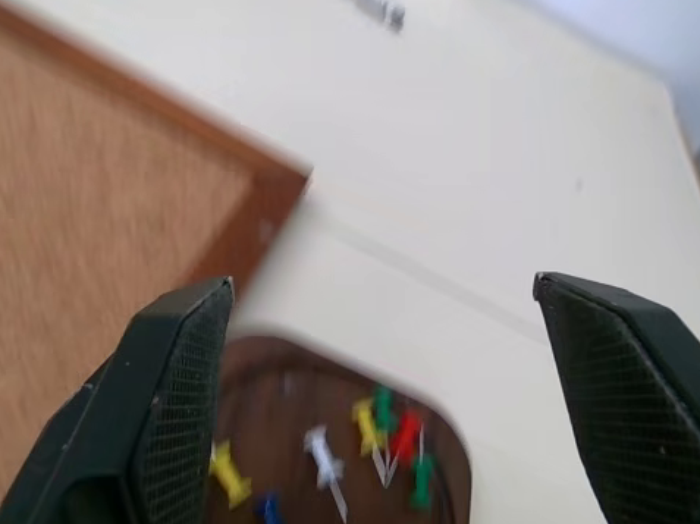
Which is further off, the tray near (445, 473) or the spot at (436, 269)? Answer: The spot at (436, 269)
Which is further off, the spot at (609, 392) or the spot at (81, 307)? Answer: The spot at (81, 307)
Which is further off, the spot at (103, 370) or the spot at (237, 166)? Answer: The spot at (237, 166)
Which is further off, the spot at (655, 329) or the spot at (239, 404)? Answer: The spot at (239, 404)
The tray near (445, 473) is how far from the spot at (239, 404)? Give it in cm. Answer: 6.7cm
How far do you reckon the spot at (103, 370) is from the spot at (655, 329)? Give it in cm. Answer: 7.0cm
